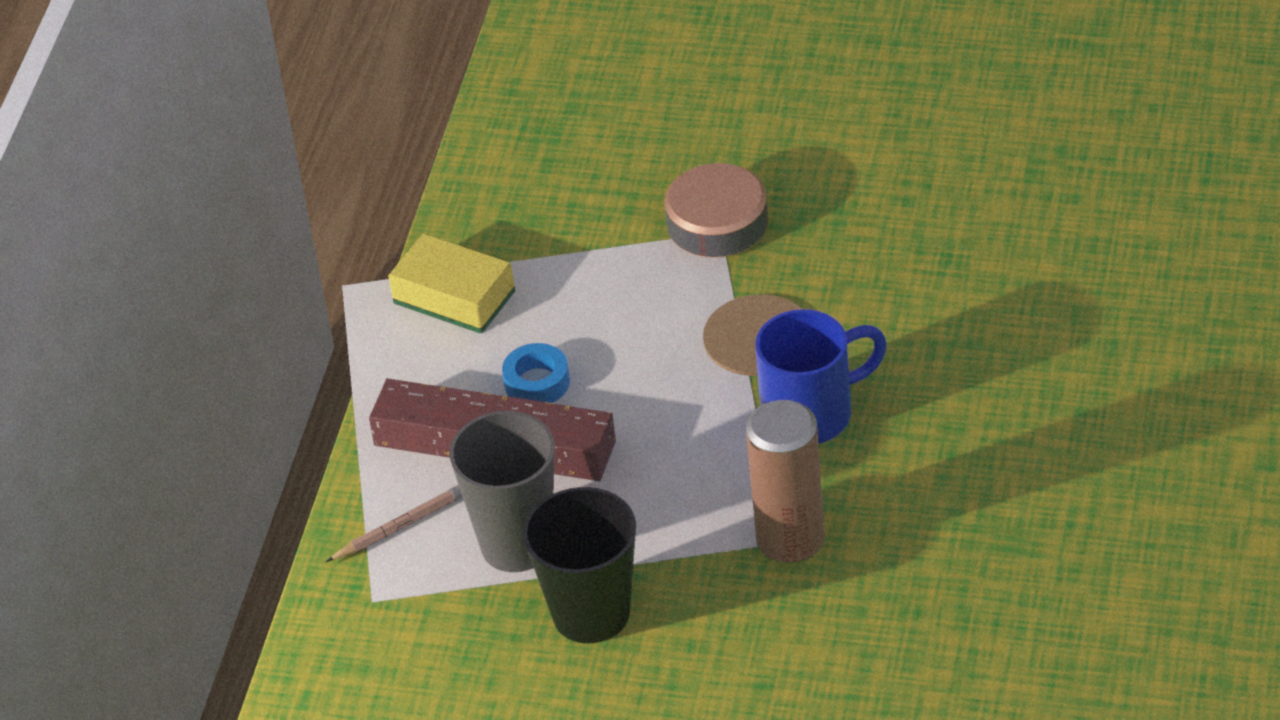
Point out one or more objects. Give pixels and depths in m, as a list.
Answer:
- box (451, 409): 3.081 m
- can (716, 210): 3.213 m

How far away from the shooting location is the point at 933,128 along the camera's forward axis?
3313 millimetres

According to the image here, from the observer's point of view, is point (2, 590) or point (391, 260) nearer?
point (2, 590)

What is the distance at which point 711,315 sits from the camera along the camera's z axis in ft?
10.411

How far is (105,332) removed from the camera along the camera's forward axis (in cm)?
349.4

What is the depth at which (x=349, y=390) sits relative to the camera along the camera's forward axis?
417.6 cm

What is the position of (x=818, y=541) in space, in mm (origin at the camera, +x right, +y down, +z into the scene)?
(137, 139, 2982)

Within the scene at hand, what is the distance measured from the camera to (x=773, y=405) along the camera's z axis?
2.920 m

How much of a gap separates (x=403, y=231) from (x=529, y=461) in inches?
54.16

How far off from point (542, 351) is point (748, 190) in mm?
232

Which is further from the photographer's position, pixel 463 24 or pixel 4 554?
pixel 463 24

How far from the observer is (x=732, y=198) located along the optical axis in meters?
3.222

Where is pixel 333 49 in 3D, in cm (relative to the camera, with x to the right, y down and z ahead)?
(-35.9, -36.4, 456.3)

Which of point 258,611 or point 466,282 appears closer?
point 466,282

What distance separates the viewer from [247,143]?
12.637 feet

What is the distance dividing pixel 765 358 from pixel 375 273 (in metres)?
1.289

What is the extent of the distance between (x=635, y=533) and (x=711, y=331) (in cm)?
31.5

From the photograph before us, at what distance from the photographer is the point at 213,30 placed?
371.4cm
